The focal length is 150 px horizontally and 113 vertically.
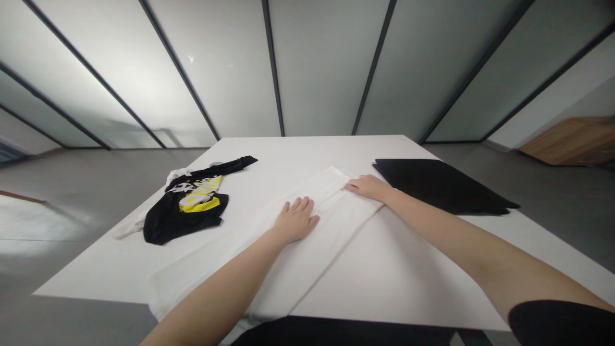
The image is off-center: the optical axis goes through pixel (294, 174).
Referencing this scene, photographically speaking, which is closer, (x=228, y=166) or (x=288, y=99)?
(x=228, y=166)

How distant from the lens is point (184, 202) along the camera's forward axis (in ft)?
1.621

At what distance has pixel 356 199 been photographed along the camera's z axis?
499 millimetres

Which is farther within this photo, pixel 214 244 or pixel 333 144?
pixel 333 144

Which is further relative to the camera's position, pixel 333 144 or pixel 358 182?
pixel 333 144

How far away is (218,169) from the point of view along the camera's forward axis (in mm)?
666

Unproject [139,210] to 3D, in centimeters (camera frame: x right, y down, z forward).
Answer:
(-53.6, 16.7, 51.6)

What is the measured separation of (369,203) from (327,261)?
0.850 feet

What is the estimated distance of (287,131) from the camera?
221.6 centimetres

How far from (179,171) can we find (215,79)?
77.28 inches

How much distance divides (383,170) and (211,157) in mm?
864

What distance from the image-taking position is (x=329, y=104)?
1885 millimetres

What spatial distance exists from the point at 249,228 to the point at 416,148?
943 millimetres

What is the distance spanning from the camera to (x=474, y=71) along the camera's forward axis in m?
1.455

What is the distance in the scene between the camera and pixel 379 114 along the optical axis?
1.932 metres

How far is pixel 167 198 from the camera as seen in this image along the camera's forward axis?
506mm

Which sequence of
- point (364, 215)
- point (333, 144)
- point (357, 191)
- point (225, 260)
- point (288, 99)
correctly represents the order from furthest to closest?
point (288, 99), point (333, 144), point (357, 191), point (364, 215), point (225, 260)

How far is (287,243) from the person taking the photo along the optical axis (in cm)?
34.9

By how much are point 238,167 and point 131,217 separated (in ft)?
1.359

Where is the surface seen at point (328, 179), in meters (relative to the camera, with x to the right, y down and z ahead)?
(0.138, 0.032, 0.598)

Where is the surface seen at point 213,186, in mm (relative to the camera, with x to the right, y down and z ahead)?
(-322, 67, 592)

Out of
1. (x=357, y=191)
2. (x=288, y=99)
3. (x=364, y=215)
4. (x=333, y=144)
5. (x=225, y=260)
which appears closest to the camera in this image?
(x=225, y=260)

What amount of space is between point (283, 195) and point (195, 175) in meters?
0.378
